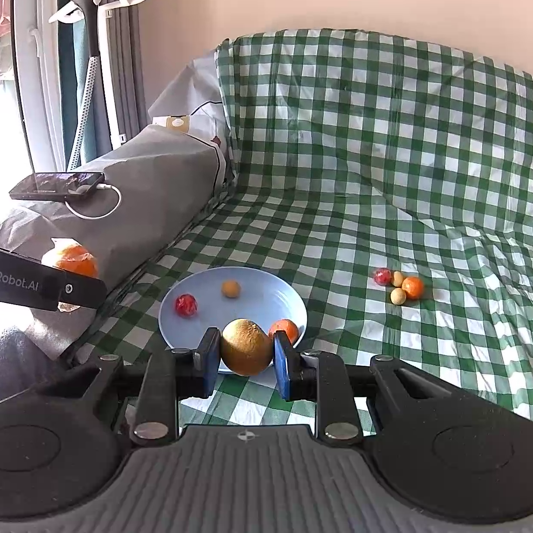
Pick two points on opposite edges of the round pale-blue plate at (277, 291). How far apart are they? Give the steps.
Physical size: about 19.8 cm
Edge pixels: (159, 310), (303, 302)
Apparent size = sqrt((303 - 159)^2 + (310 - 302)^2) = 144 px
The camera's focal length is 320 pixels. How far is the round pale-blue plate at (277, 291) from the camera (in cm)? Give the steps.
Depth = focal length * physical size / apparent size = 320 * 19.8 / 144 = 44.0 cm
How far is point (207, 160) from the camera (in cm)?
63.6
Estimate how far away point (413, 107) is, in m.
0.60
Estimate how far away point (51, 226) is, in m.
0.37
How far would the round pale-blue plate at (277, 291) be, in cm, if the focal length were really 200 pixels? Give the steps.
Depth = focal length * physical size / apparent size = 200 * 19.8 / 144 = 27.5 cm
